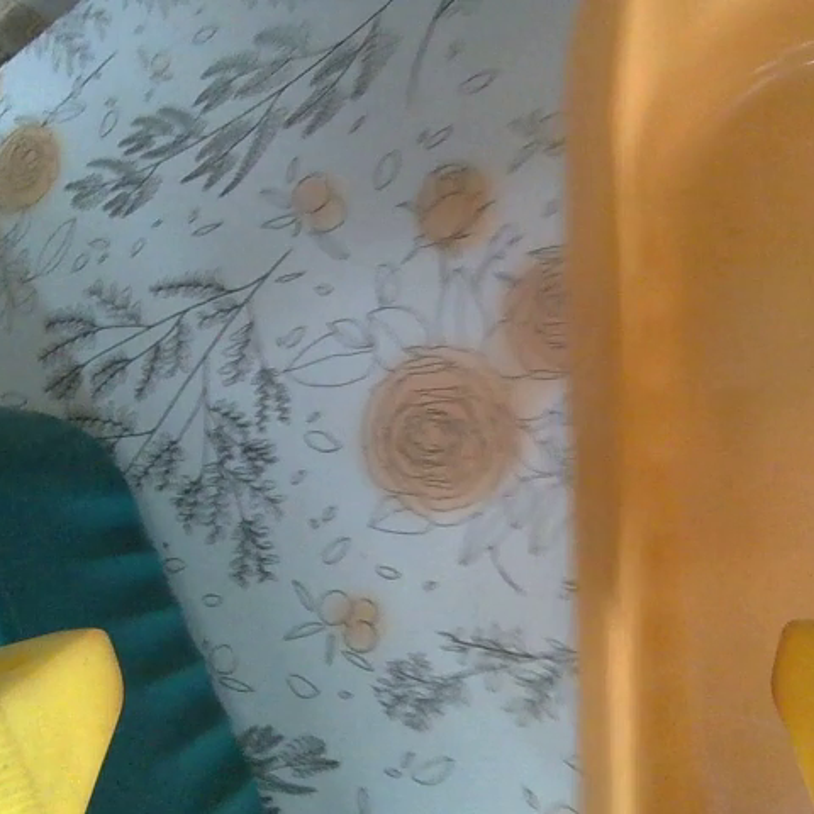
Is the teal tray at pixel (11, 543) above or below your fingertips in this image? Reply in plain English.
In the image, the teal tray at pixel (11, 543) is above the fingertips.
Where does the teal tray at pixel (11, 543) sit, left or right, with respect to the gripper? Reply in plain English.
To reach the teal tray at pixel (11, 543), the hand has to go left.
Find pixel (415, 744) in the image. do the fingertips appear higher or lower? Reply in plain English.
In the image, the fingertips appear higher than pixel (415, 744).
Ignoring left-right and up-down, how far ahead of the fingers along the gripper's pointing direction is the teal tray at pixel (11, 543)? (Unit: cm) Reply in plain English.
The forward distance from the fingertips along the approach axis to the teal tray at pixel (11, 543) is 5 cm.
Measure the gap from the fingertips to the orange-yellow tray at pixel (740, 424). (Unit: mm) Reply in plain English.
The orange-yellow tray at pixel (740, 424) lies roughly 79 mm from the fingertips.
